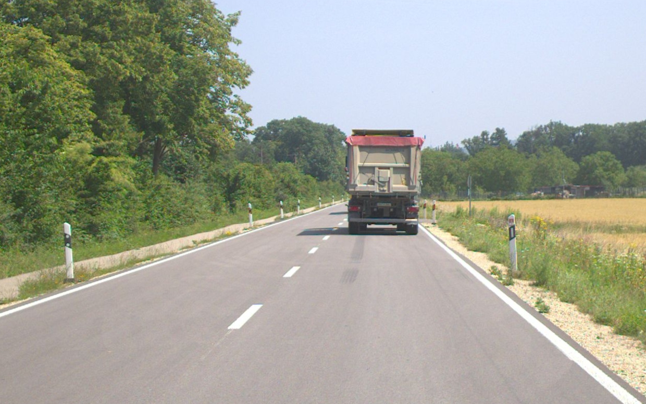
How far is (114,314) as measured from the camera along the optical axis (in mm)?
22954

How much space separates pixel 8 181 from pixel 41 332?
28.0 m

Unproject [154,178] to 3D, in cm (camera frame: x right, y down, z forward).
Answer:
(-687, -95, 7309)

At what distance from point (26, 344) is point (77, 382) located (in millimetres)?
4351

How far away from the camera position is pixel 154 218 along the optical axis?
7039 cm

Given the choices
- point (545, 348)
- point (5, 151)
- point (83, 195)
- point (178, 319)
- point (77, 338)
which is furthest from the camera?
point (83, 195)

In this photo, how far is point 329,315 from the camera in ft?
72.3

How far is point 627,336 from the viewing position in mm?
19988

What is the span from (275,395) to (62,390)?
1.78m

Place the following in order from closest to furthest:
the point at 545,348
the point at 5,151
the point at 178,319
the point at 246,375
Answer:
the point at 246,375 < the point at 545,348 < the point at 178,319 < the point at 5,151

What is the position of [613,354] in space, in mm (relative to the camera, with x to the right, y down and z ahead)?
(2852, 1486, 17408)

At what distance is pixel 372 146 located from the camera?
6088 cm

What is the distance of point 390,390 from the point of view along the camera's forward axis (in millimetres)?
13965

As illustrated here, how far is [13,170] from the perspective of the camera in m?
48.9

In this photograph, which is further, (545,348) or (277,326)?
(277,326)

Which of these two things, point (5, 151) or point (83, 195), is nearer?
point (5, 151)

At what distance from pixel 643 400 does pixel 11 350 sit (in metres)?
7.32

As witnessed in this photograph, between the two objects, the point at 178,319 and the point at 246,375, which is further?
the point at 178,319

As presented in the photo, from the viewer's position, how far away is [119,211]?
59589mm

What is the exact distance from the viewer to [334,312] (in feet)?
73.2

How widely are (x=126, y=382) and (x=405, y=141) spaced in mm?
46767

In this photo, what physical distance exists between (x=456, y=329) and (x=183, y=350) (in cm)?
371

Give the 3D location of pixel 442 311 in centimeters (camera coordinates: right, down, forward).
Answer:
(150, 138, 2251)
